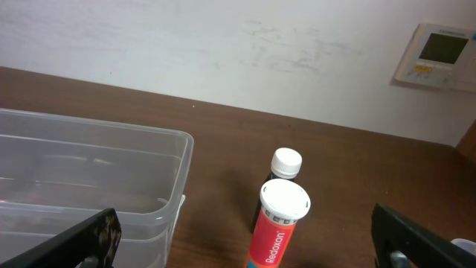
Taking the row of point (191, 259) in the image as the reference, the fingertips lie above it.
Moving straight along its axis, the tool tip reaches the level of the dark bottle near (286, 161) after 5.5 in.
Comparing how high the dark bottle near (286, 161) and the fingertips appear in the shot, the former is higher.
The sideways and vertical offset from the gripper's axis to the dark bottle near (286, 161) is 2.0 in to the right and 2.2 in down.
